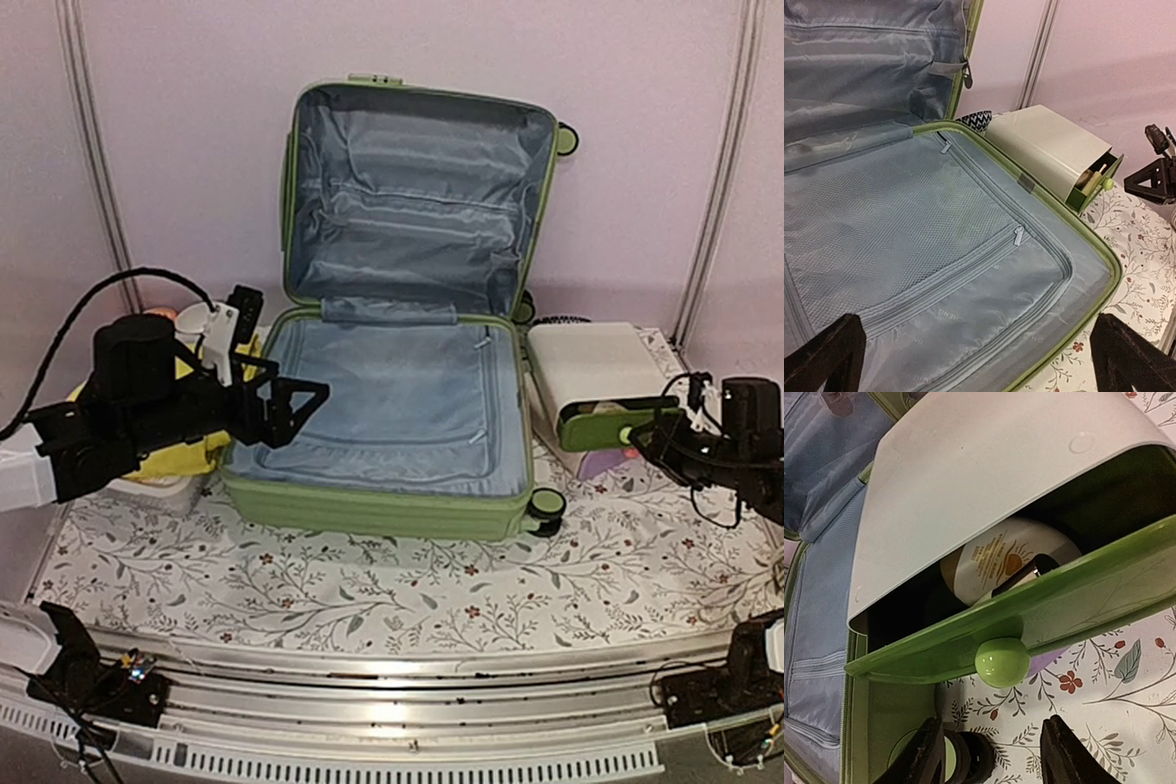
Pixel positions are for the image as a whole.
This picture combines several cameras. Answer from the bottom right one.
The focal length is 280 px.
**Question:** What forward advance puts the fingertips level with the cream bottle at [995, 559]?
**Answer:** 8.0 centimeters

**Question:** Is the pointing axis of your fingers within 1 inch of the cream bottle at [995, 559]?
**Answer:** nope

